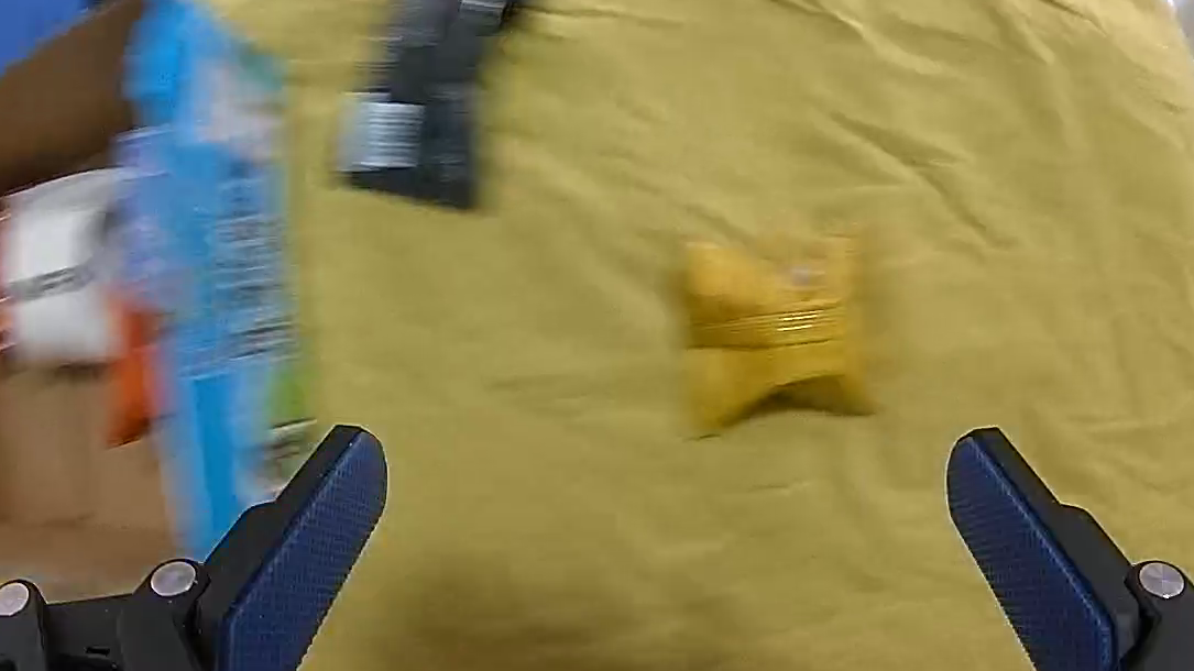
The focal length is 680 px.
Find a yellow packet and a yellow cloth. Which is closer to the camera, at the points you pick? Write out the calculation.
Yellow packet: at (774, 333), depth: about 28.1 cm
Yellow cloth: at (777, 42), depth: about 32.5 cm
Depths: 28.1 < 32.5
Closer: yellow packet
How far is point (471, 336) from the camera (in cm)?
30.5
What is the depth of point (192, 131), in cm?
22.2
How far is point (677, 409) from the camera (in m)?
0.296
